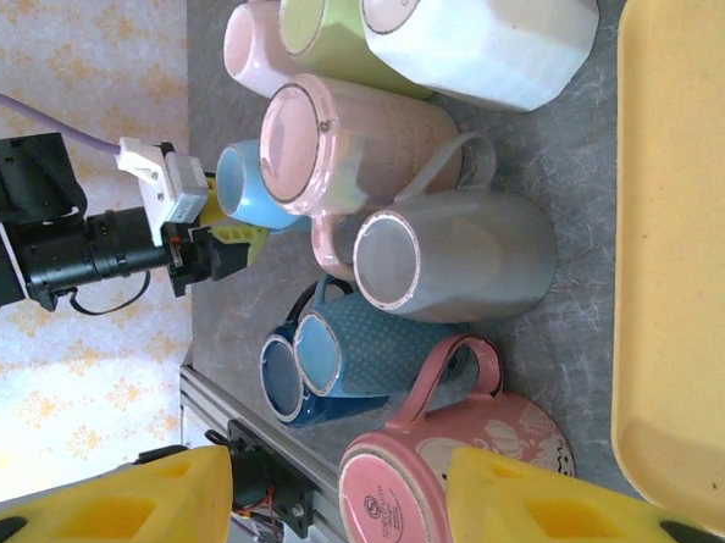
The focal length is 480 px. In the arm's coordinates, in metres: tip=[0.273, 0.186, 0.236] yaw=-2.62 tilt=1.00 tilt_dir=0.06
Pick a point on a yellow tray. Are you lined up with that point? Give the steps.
Yellow tray: pixel (669, 330)
Going straight down, the gripper lands at: (718, 345)
Offset right in the picture ≈ -0.020 m
Offset up in the picture ≈ 0.005 m
Picture right, in the arm's axes = (cos(yaw), sin(yaw)) = (cos(-2.62), sin(-2.62)) = (-0.867, -0.498)
Picture up, in the arm's axes = (-sin(yaw), cos(yaw)) = (0.498, -0.867)
Move = offset right · picture right + offset up · picture up = -0.020 · (-0.867, -0.498) + 0.005 · (0.498, -0.867) = (0.020, 0.006) m
Target = tip + move = (0.273, 0.186) + (0.020, 0.006) = (0.293, 0.192) m
Distance to move = √(0.020² + 0.006²) = 0.021 m
Lined up (within 0.02 m)? 0.021 ≥ 0.02, so no
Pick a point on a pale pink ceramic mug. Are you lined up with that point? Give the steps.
Pale pink ceramic mug: pixel (347, 145)
Going straight down, the gripper lands at: (718, 345)
Offset right in the picture ≈ -0.148 m
Offset up in the picture ≈ 0.104 m
Picture right, in the arm's axes = (cos(yaw), sin(yaw)) = (cos(-2.62), sin(-2.62)) = (-0.867, -0.498)
Picture up, in the arm's axes = (-sin(yaw), cos(yaw)) = (0.498, -0.867)
Move = offset right · picture right + offset up · picture up = -0.148 · (-0.867, -0.498) + 0.104 · (0.498, -0.867) = (0.180, -0.016) m
Target = tip + move = (0.273, 0.186) + (0.180, -0.016) = (0.453, 0.170) m
Distance to move = √(0.180² + (-0.016)²) = 0.181 m
Lined up (within 0.02 m)? 0.181 ≥ 0.02, so no
